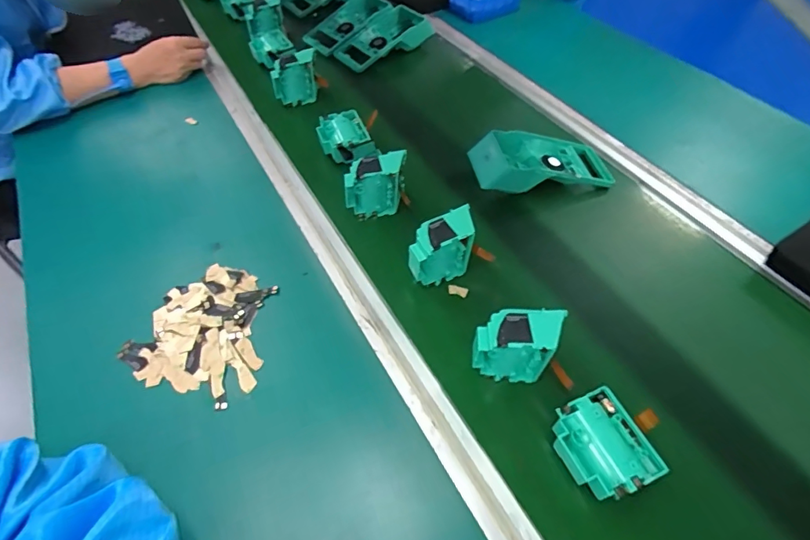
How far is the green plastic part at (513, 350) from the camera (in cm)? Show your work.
Edge pixels: (472, 345), (558, 345)
Real size: about 8.0 cm
Apparent size = 558 - 472 = 86 px
Focal length: about 450 px
Depth = focal length * real size / apparent size = 450 * 8.0 / 86 = 41.9 cm
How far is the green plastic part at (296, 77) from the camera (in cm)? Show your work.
Edge pixels: (293, 51), (293, 107)
Real size: about 9.0 cm
Apparent size = 107 - 51 = 56 px
Depth = focal length * real size / apparent size = 450 * 9.0 / 56 = 72.3 cm
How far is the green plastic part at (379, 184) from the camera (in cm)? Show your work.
Edge pixels: (377, 152), (377, 217)
Real size: about 8.1 cm
Apparent size = 217 - 152 = 65 px
Depth = focal length * real size / apparent size = 450 * 8.1 / 65 = 56.1 cm
